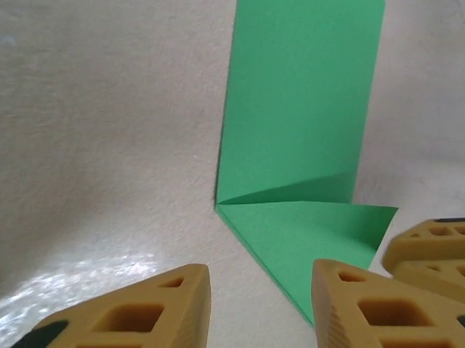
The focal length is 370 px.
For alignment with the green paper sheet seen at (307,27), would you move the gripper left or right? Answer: I'm going with right.
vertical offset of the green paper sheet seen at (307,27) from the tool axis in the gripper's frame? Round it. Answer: Just 5 centimeters up.
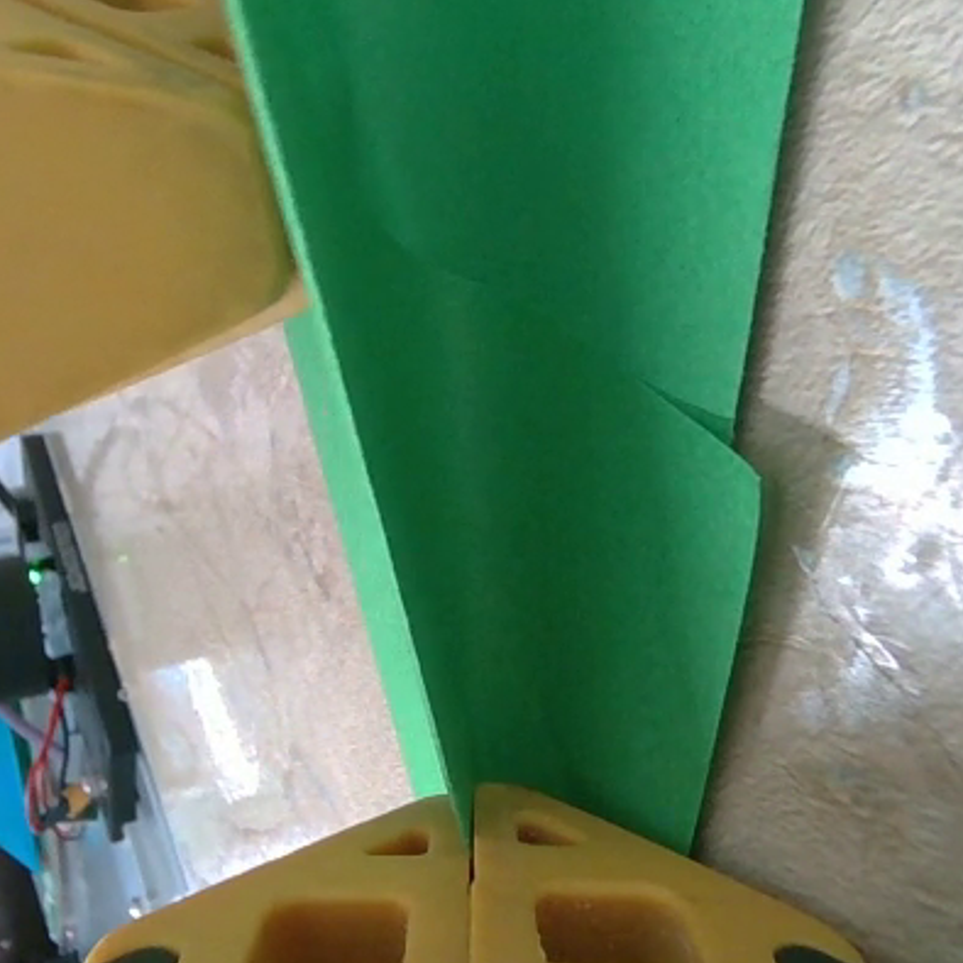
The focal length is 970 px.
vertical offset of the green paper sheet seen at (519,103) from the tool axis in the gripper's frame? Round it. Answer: Just 7 centimeters up.
